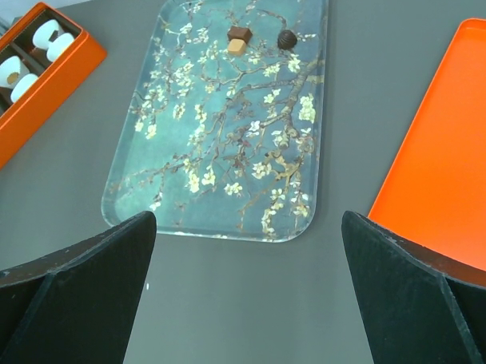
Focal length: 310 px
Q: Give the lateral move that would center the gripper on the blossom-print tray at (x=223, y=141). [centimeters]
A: Left: 4.0 cm
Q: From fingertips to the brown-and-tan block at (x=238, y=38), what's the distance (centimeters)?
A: 42.1 cm
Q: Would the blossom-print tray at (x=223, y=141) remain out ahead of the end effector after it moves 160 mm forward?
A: Yes
